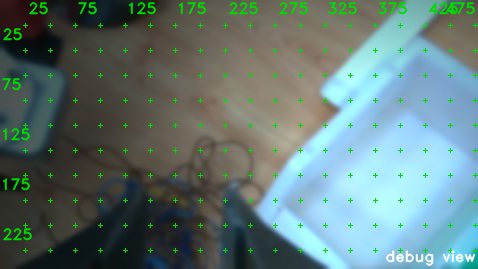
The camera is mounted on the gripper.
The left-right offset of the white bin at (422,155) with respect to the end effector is 0.192 metres to the right.
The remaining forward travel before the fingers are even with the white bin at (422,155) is 0.145 metres.
